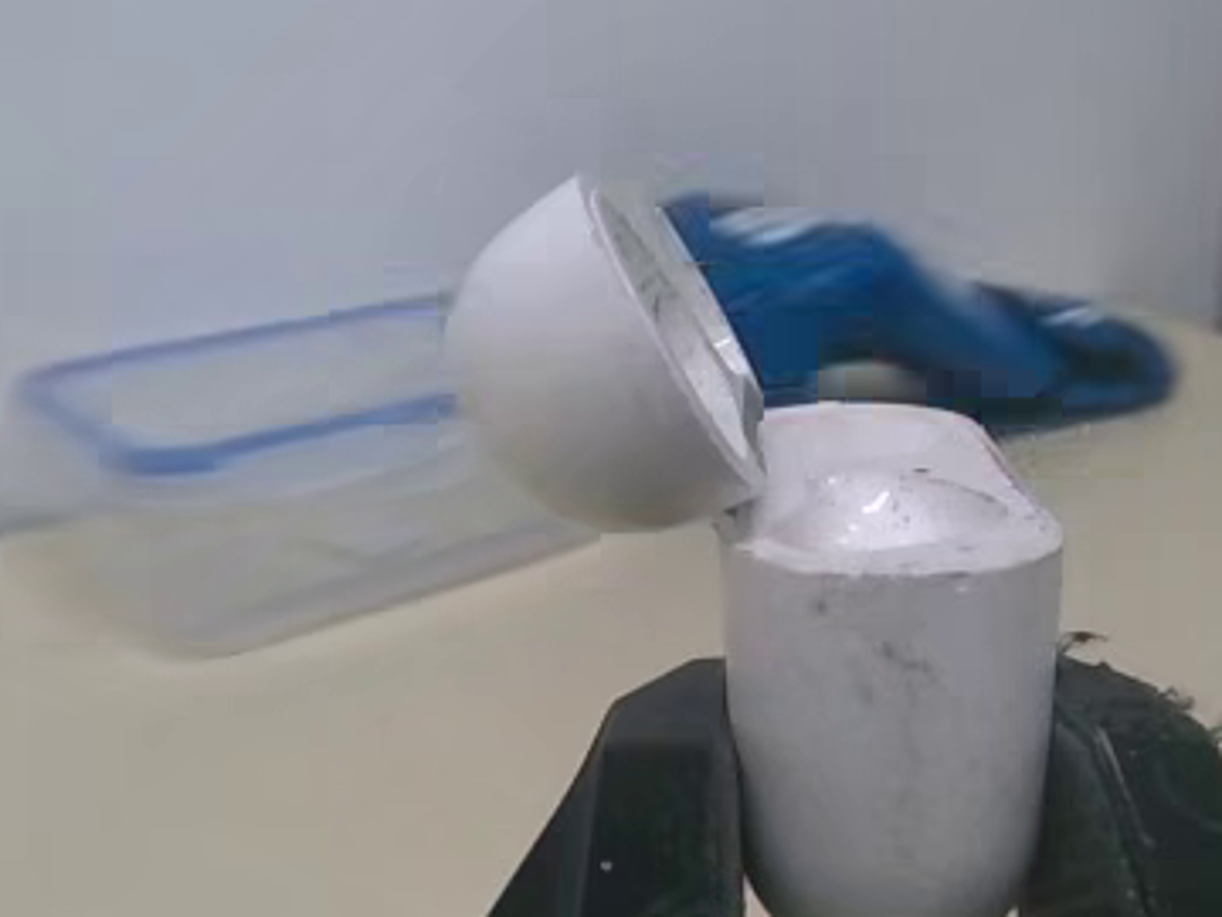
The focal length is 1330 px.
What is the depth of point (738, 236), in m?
0.59
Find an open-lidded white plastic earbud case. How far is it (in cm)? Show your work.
Position in the image: (887, 551)
Edges: (589, 182), (1017, 891)
Apparent size = sqrt((1017 - 589)**2 + (891 - 182)**2) = 828 px
Real size ~ 5.0 cm
Depth = focal length * real size / apparent size = 1330 * 5.0 / 828 = 8.0 cm
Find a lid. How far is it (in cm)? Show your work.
Position in the image: (609, 392)
Edges: (522, 216), (677, 526)
Apparent size = sqrt((677 - 522)**2 + (526 - 216)**2) = 347 px
Real size ~ 2.1 cm
Depth = focal length * real size / apparent size = 1330 * 2.1 / 347 = 8.0 cm
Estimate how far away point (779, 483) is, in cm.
8.3
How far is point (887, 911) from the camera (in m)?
0.08
